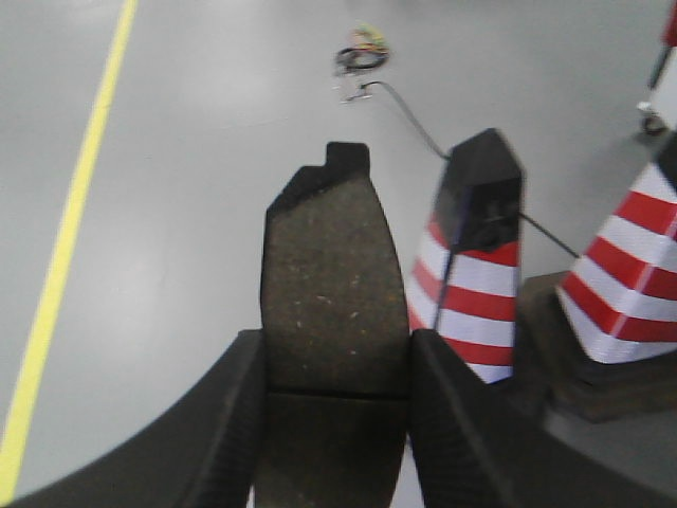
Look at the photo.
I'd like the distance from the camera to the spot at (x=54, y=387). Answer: Roughly 4.1 ft.
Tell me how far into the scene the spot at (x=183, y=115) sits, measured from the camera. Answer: Roughly 6.2 ft.
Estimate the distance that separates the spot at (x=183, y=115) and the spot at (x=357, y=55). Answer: Roughly 2.3 ft.
